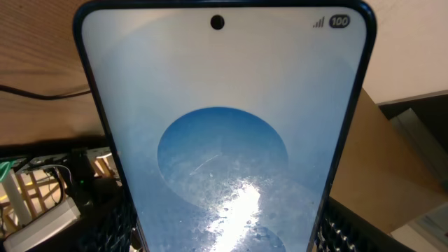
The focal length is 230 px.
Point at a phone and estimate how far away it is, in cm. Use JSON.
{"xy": [226, 78], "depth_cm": 6.5}
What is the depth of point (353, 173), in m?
0.83
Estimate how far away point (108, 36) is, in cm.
6.0
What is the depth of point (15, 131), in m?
0.37
